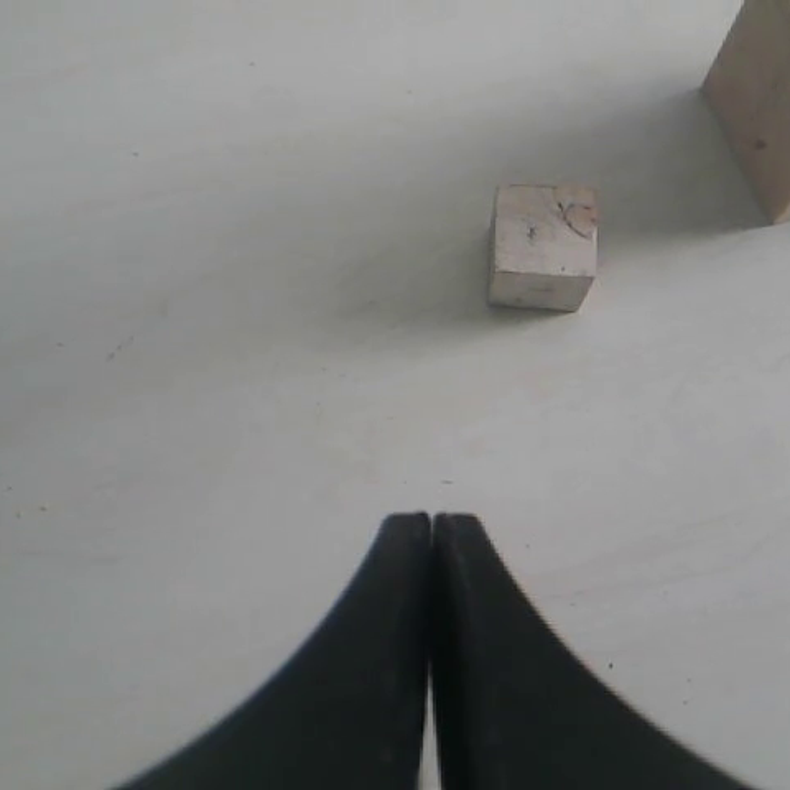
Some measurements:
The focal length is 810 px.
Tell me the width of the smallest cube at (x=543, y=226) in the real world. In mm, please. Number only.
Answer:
40
